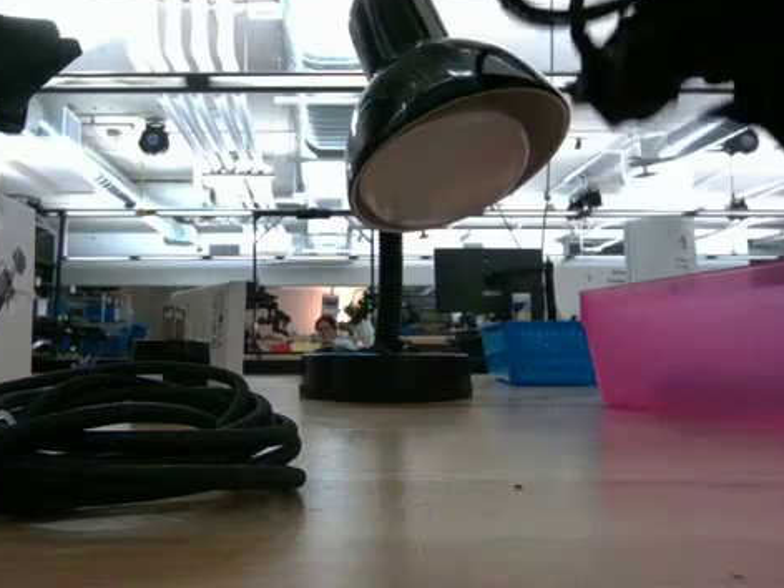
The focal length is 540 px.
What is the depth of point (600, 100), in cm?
26.3
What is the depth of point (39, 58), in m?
0.382
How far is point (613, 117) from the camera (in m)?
0.261
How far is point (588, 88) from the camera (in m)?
0.248
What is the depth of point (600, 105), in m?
0.264
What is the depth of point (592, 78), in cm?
24.6
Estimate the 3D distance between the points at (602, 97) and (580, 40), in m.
0.031
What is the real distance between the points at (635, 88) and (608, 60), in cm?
6.5
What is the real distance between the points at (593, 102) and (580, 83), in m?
0.018
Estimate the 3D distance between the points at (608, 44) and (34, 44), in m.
0.333
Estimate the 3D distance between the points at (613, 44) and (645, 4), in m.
0.019
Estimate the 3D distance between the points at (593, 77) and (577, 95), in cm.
2.0
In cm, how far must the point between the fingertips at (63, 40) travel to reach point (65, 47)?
1.5
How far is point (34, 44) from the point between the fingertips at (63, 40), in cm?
2.5
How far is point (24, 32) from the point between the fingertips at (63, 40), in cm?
2.7
